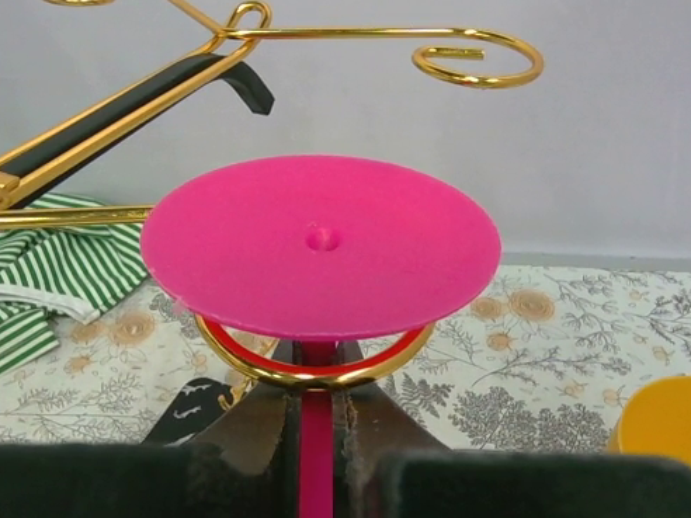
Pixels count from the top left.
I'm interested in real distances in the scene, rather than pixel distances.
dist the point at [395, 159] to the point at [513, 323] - 7 inches
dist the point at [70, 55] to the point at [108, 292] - 8 inches
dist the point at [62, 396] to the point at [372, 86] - 14 inches
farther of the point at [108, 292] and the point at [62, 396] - the point at [108, 292]
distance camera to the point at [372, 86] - 19 inches
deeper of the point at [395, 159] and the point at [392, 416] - the point at [395, 159]
